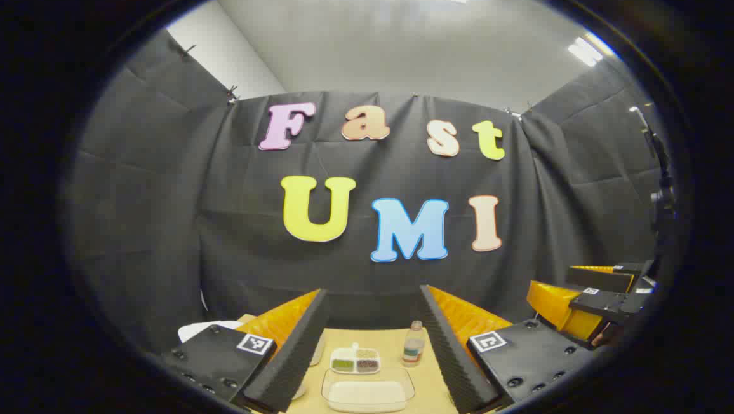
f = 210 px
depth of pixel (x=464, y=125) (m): 0.974
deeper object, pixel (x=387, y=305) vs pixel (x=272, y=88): pixel (x=272, y=88)
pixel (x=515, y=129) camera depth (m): 0.902
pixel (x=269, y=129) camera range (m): 0.976
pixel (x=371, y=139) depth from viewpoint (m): 0.978
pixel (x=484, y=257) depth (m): 0.811
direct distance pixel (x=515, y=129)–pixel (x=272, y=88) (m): 2.832
